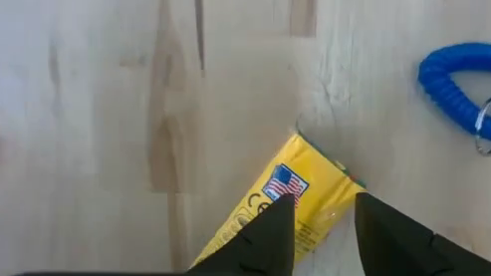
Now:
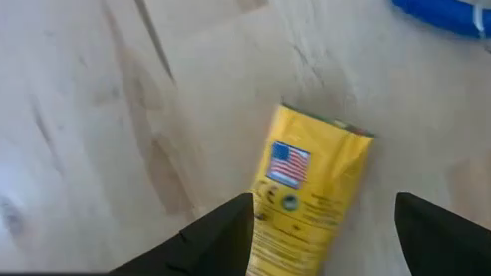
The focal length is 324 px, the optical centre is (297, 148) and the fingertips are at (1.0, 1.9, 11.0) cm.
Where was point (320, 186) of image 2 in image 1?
[306, 215]
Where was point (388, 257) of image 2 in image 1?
out of view
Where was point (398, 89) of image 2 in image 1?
[396, 153]
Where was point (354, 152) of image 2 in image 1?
[343, 195]
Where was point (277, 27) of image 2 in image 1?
[314, 60]
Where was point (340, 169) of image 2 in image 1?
[327, 206]
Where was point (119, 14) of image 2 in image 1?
out of view
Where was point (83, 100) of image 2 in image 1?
[107, 57]
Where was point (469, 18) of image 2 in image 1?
[472, 118]
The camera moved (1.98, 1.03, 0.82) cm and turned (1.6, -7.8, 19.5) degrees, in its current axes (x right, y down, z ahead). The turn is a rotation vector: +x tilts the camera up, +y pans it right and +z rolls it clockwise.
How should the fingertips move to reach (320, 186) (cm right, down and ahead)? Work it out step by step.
Match in image 1: (306, 215)
Lens distortion: small
With the camera's turn undone = (306, 215) rotated by (-1.6, 7.8, -19.5) degrees = (374, 211)
Disparity in x = 374 − 320 = 54 px
Pixels from centre = 374 − 297 = 77 px
Depth = (focal length × move right − pixels from centre × move ahead) / disparity = (324 × 1.98 − 77 × 0.82) / 54 = (641.52 − 63.14) / 54 = 578.38 / 54 = 10.7 cm
Right of the camera = (x − centre x) × depth / focal length = (320 − 297) × 10.7 / 324 = 0.8 cm
Down from the camera = (y − centre y) × depth / focal length = (186 − 148) × 10.7 / 324 = 1.3 cm
Offset = (right, down, depth) − fingertips = (0.8, 1.3, 10.7) − (1.0, 1.9, 11.0) = (-0.2, -0.6, -0.3) cm
Between the fingers? yes
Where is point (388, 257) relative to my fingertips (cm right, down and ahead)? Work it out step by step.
Match in image 1: out of view, so can't triangulate
Depth by eye ≈ 12.8 cm
Right of the camera = (x − centre x) × depth / focal length = (388 − 297) × 12.8 / 324 = 3.6 cm
Down from the camera = (y − centre y) × depth / focal length = (257 − 148) × 12.8 / 324 = 4.3 cm
Offset = (right, down, depth) − fingertips = (3.6, 4.3, 12.8) − (1.0, 1.9, 11.0) = (2.6, 2.4, 1.8) cm
Between the fingers? no
